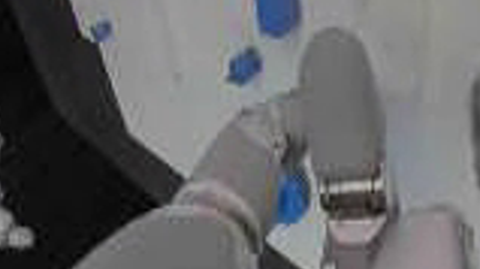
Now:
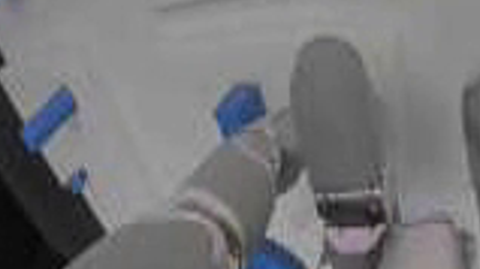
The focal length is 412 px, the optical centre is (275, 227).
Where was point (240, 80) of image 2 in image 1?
out of view
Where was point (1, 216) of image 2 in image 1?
[11, 64]
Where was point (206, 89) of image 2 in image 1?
out of view
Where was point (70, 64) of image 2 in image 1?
out of view
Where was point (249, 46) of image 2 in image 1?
out of view
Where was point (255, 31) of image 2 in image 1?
out of view
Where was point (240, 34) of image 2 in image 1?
out of view
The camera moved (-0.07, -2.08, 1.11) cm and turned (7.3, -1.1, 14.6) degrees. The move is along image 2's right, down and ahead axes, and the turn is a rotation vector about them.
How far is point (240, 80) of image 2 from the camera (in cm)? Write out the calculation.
Match in image 1: out of view, so can't triangulate
Depth: about 16.1 cm
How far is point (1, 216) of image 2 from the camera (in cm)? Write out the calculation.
Match in image 1: (11, 64)
Lens distortion: too large to triangulate
Depth: about 111.3 cm
